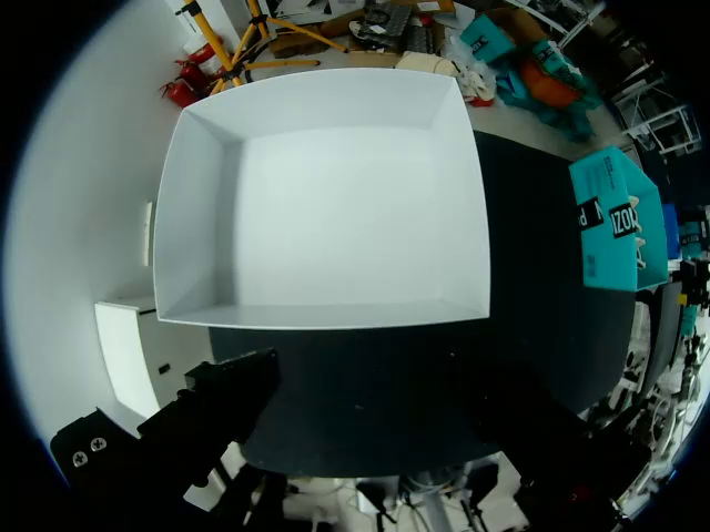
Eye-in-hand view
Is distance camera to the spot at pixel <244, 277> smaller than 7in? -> Nope
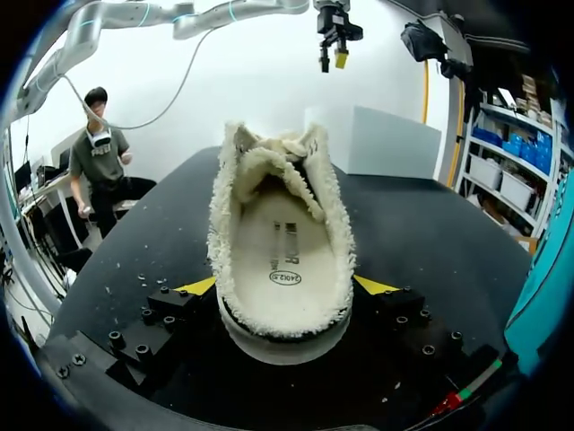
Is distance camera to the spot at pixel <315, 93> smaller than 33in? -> Nope
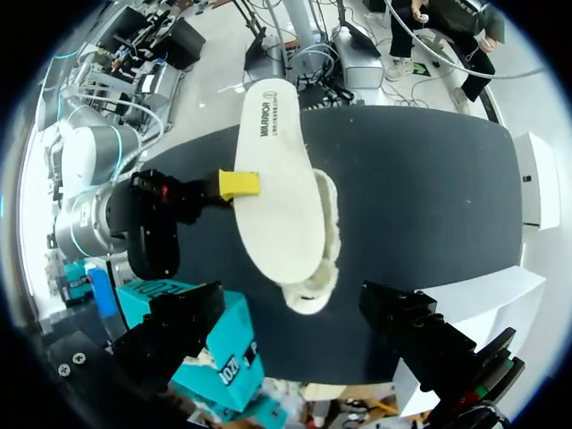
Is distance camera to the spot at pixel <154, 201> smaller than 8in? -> Yep
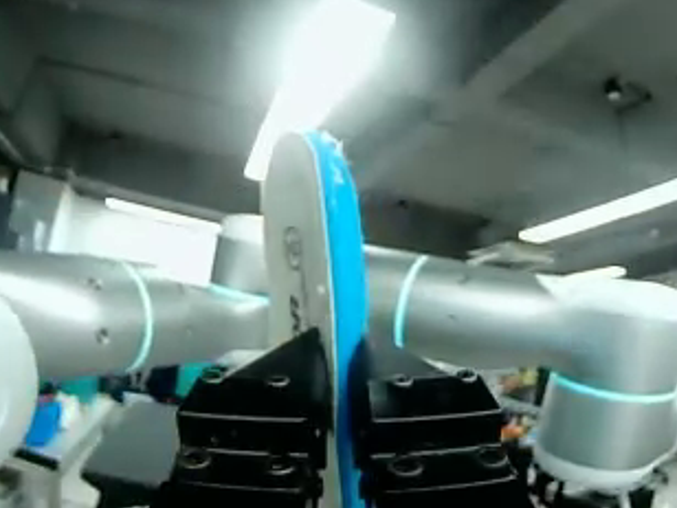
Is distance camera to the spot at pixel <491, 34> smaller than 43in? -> Nope
